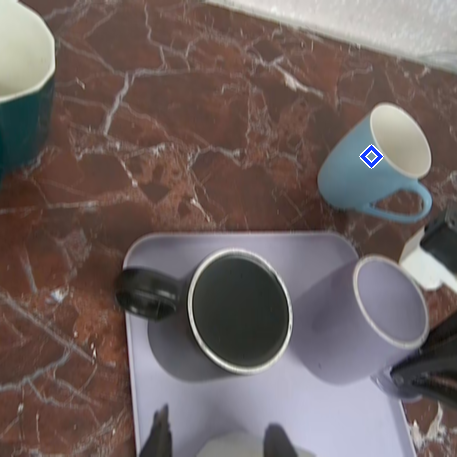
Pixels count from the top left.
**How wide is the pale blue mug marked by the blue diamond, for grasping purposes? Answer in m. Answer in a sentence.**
The width across the pale blue mug marked by the blue diamond works out to 0.099 m.

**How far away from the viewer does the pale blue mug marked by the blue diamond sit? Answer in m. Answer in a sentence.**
In this image, the depth of the pale blue mug marked by the blue diamond is roughly 0.387 m.

